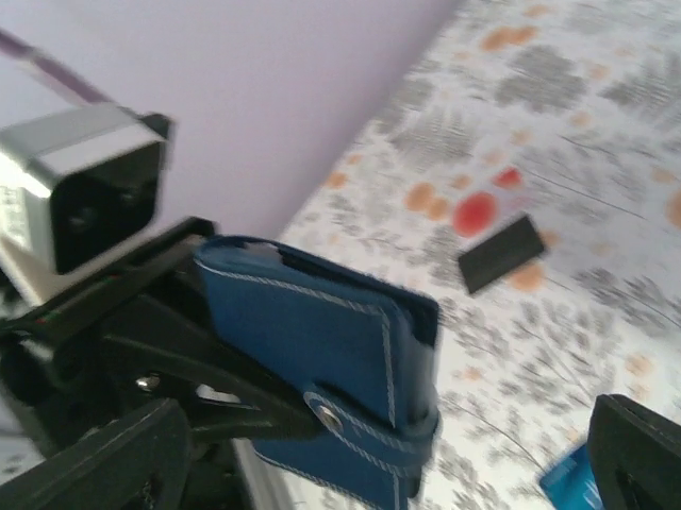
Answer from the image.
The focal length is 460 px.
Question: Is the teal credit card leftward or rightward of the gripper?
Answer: Right

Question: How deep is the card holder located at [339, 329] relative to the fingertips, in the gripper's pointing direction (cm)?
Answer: 3.4 centimeters

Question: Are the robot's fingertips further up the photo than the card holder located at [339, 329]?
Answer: No

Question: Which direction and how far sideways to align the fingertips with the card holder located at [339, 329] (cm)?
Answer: 1.5 centimeters to the left

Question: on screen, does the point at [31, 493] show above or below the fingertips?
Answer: Below

